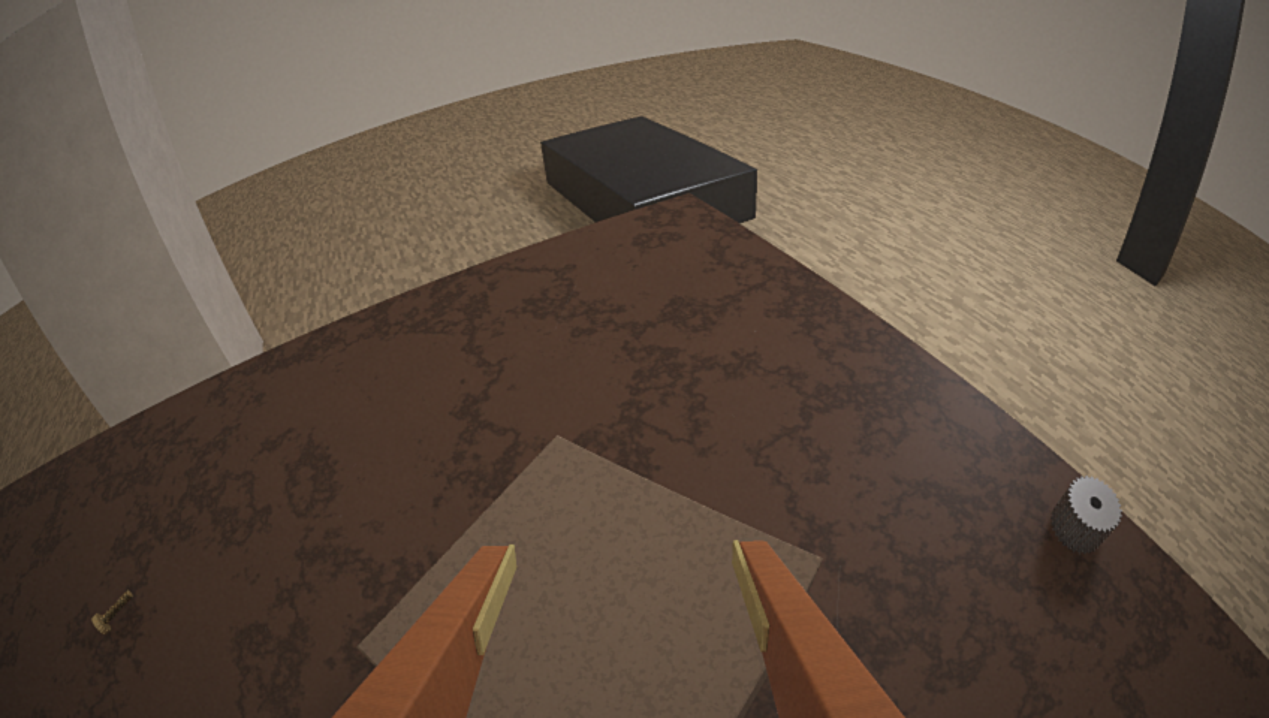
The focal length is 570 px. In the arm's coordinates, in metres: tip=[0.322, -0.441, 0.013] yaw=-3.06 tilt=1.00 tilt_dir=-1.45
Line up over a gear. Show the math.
Gear: pixel (1085, 515)
Going straight down, the gripper lands at: (646, 670)
Gap right in the image ~ 0.238 m
Gap up in the image ~ 0.057 m
Image right, in the arm's axes = (cos(yaw), sin(yaw)) = (cos(-3.06), sin(-3.06)) = (-0.997, -0.082)
Image up, in the arm's axes = (-sin(yaw), cos(yaw)) = (0.082, -0.997)
Move = gap right * image right + gap up * image up = 0.238 * (-0.997, -0.082) + 0.057 * (0.082, -0.997) = (-0.233, -0.076) m
Target = tip + move = (0.322, -0.441) + (-0.233, -0.076) = (0.089, -0.517) m
Length of the move = sqrt((-0.233)**2 + (-0.076)**2) = 0.245 m
Lined up before moving (within 0.02 m)? 0.245 >= 0.02, so no
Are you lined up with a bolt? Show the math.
Bolt: pixel (109, 614)
Going straight down, the gripper lands at: (646, 670)
Gap right in the image ~ -0.349 m
Gap up in the image ~ 0.010 m
Image right, in the arm's axes = (cos(yaw), sin(yaw)) = (cos(-3.06), sin(-3.06)) = (-0.997, -0.082)
Image up, in the arm's axes = (-sin(yaw), cos(yaw)) = (0.082, -0.997)
Move = gap right * image right + gap up * image up = -0.349 * (-0.997, -0.082) + 0.010 * (0.082, -0.997) = (0.349, 0.019) m
Target = tip + move = (0.322, -0.441) + (0.349, 0.019) = (0.671, -0.422) m
Length of the move = sqrt(0.349**2 + 0.019**2) = 0.350 m
Lined up (within 0.02 m)? 0.350 >= 0.02, so no
